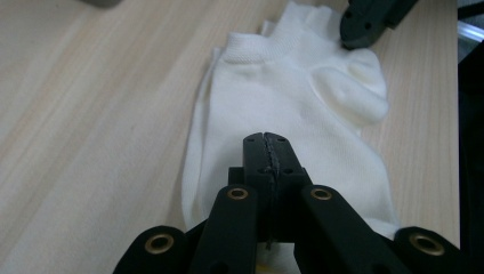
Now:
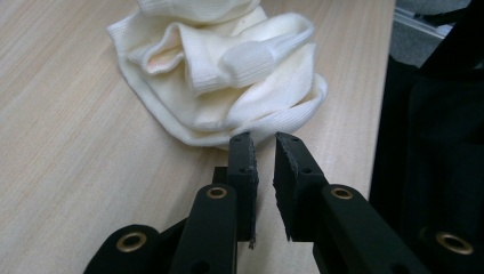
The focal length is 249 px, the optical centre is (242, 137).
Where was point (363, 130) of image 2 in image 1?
[444, 181]
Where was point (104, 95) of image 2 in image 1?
[165, 154]
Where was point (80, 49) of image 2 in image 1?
[133, 99]
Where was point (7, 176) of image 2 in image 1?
[71, 259]
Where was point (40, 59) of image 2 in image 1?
[91, 114]
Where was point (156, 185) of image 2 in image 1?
hidden
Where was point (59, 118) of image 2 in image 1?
[120, 184]
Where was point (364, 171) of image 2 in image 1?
[451, 230]
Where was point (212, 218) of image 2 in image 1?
on the gripper
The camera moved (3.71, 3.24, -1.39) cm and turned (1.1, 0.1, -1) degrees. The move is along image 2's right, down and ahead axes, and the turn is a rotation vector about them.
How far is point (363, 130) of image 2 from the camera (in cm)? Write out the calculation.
Same point in image 1: (444, 181)
Lens distortion: small
Without the rotation = (444, 181) rotated by (-1.1, -0.1, 1) degrees = (443, 189)
Parallax in x = 443 - 363 = 80 px
Pixels from centre = 443 - 242 = 201 px
Depth = (focal length * move right - pixels from centre * move ahead) / parallax = (249 * 3.71 - 201 * (-1.39)) / 80 = (923.79 - (-279.39)) / 80 = 1203.18 / 80 = 15.0 cm
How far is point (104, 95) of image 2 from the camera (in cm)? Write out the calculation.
Same point in image 1: (165, 154)
Lens distortion: small
Without the rotation = (165, 154) rotated by (-1.1, -0.1, 1) degrees = (164, 157)
Parallax in y = 157 - 95 = 62 px
Pixels from centre = 157 - 137 = 20 px
Depth = (focal length * move down - pixels from centre * move ahead) / parallax = (249 * 3.24 - 20 * (-1.39)) / 62 = (806.76 - (-27.8)) / 62 = 834.56 / 62 = 13.5 cm
